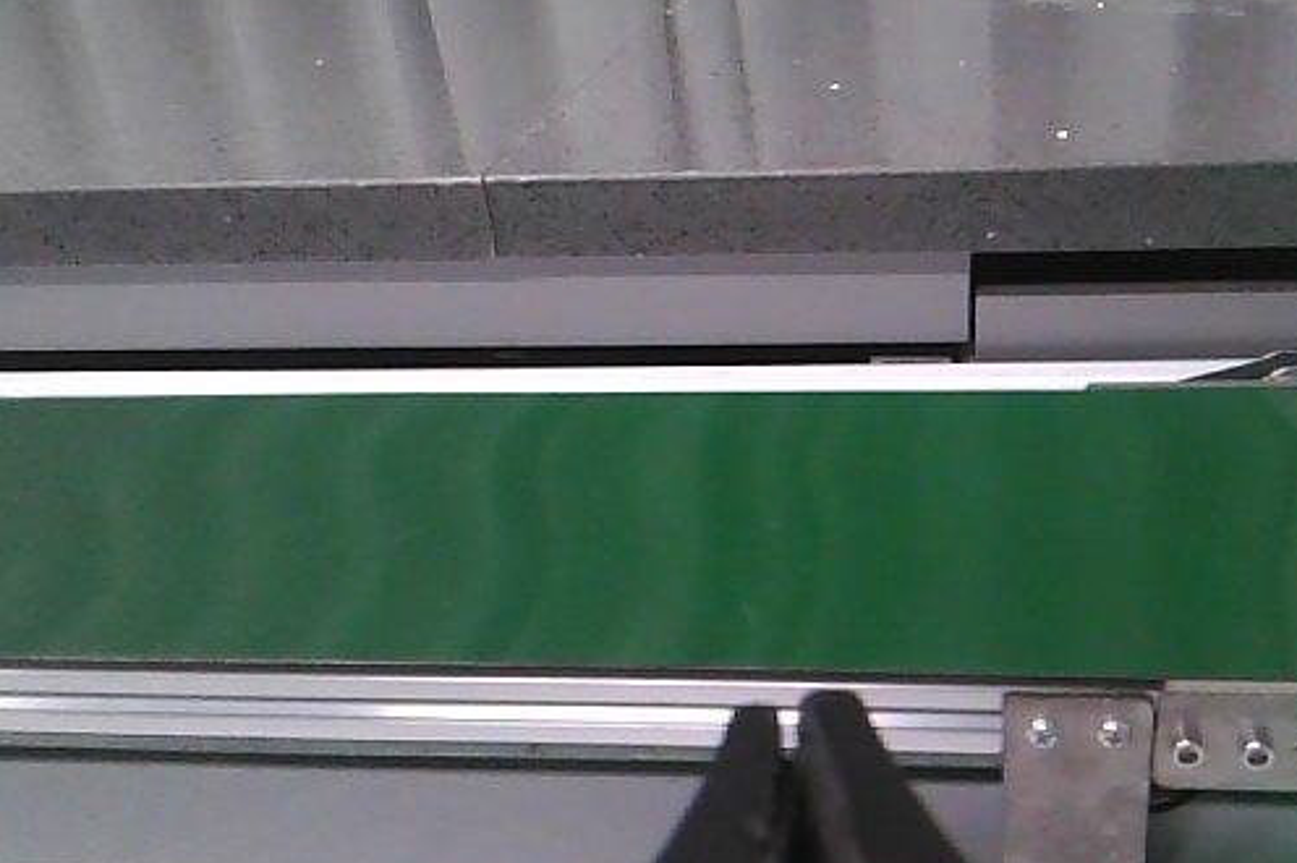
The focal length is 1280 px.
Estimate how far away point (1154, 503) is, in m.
0.357
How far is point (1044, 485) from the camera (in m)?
0.369
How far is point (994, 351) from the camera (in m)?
0.618
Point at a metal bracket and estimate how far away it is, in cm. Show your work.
Pixel: (1073, 749)
Edge pixels: (1008, 805), (1149, 805)
Apparent span = 1149 - 1008 = 141 px
Actual span ≈ 3.2 cm
Distance = focal length · actual span / apparent span = 1280 · 3.2 / 141 = 29.0 cm
